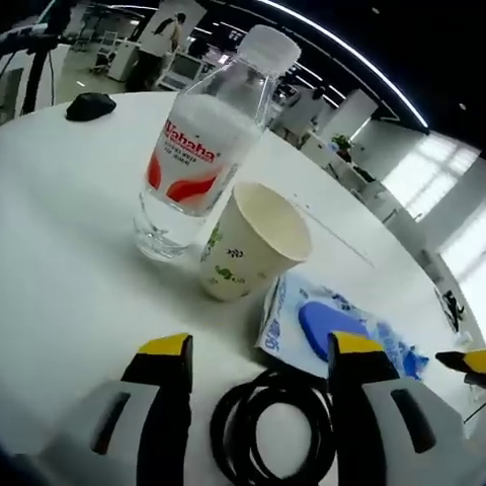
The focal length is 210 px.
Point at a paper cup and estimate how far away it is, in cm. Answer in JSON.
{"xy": [258, 240], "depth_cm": 12.2}
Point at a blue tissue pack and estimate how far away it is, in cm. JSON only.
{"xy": [304, 311], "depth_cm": 20.6}
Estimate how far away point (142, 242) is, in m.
0.153
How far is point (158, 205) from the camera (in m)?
0.124
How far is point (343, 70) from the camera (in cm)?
382.9
